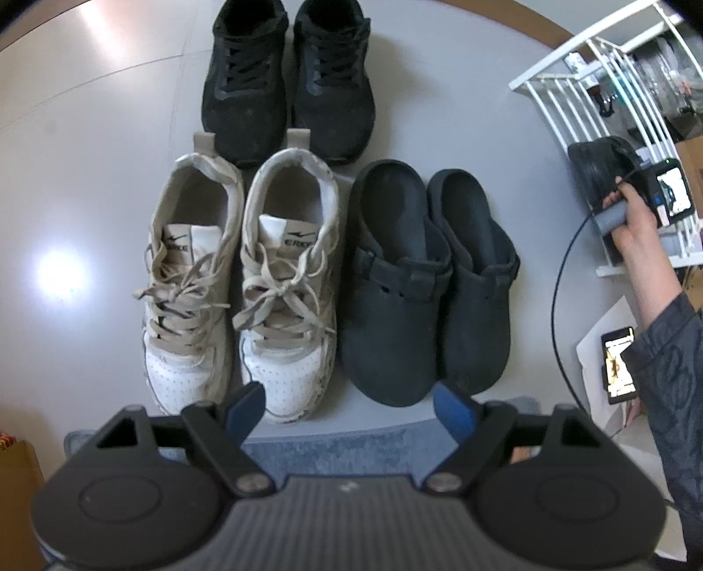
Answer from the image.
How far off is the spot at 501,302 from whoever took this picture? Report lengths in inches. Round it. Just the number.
14

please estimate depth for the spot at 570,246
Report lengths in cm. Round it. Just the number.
48

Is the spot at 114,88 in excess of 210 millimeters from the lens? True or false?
true

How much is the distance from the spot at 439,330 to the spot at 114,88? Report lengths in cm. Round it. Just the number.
58

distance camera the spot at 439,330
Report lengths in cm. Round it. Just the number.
38

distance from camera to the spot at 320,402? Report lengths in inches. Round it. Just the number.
15

